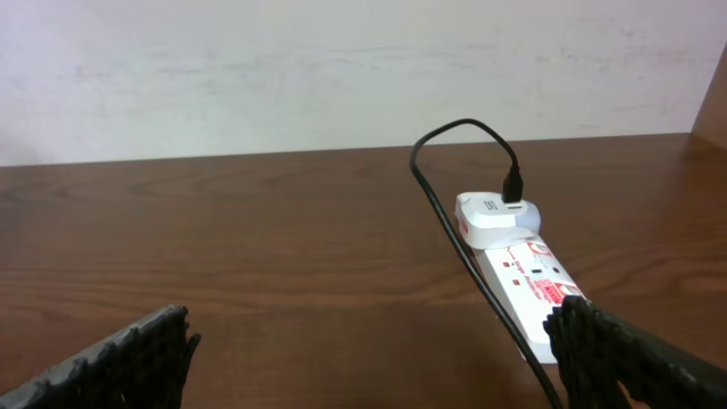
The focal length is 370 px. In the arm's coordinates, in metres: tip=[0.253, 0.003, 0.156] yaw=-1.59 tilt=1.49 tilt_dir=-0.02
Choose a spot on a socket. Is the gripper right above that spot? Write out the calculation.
Socket: pixel (521, 273)
Going straight down, the gripper lands: below the picture
Gap right in the picture: about 0.129 m
Gap up in the picture: about 0.177 m
Picture right, in the arm's axes = (cos(yaw), sin(yaw)) = (cos(-1.59), sin(-1.59)) = (-0.019, -1.000)
Picture up, in the arm's axes = (-sin(yaw), cos(yaw)) = (1.000, -0.019)
Move = gap right * picture right + gap up * picture up = 0.129 * (-0.019, -1.000) + 0.177 * (1.000, -0.019) = (0.175, -0.132) m
New position = tip + move = (0.253, 0.003) + (0.175, -0.132) = (0.428, -0.129) m
Distance to move = sqrt(0.175^2 + (-0.132)^2) = 0.219 m
Lined up (within 0.02 m)? 0.219 >= 0.02, so no
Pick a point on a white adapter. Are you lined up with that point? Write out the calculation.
White adapter: pixel (498, 216)
Going straight down, the gripper lands: below the picture
Gap right in the picture: about 0.117 m
Gap up in the picture: about 0.217 m
Picture right, in the arm's axes = (cos(yaw), sin(yaw)) = (cos(-1.59), sin(-1.59)) = (-0.019, -1.000)
Picture up, in the arm's axes = (-sin(yaw), cos(yaw)) = (1.000, -0.019)
Move = gap right * picture right + gap up * picture up = 0.117 * (-0.019, -1.000) + 0.217 * (1.000, -0.019) = (0.215, -0.121) m
New position = tip + move = (0.253, 0.003) + (0.215, -0.121) = (0.468, -0.118) m
Distance to move = sqrt(0.215^2 + (-0.121)^2) = 0.247 m
Lined up (within 0.02 m)? 0.247 >= 0.02, so no
